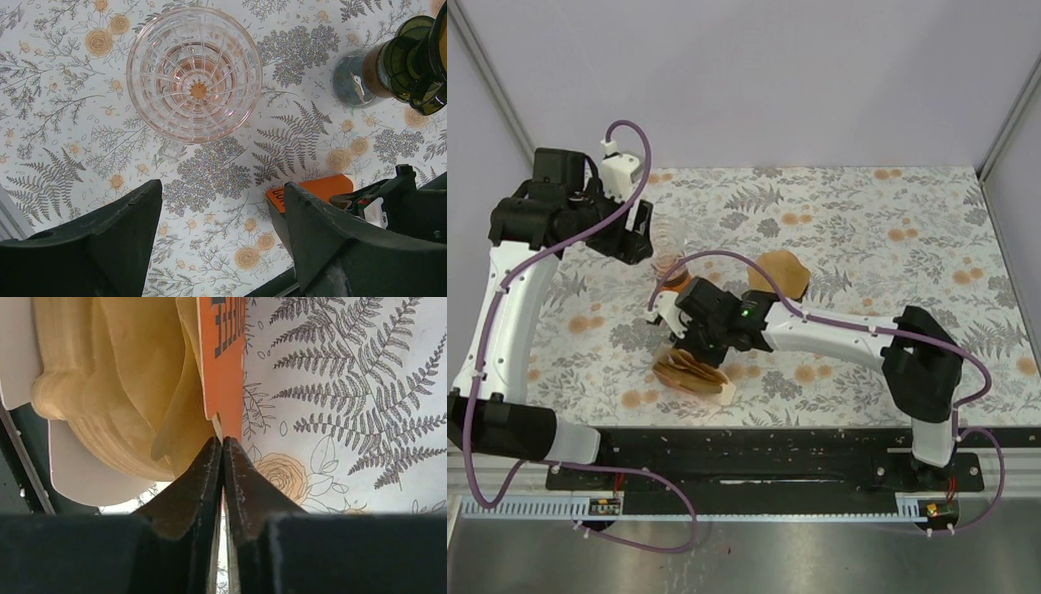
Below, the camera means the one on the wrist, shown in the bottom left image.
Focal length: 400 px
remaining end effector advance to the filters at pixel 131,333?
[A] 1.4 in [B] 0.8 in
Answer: B
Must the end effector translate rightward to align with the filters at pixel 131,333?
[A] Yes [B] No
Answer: B
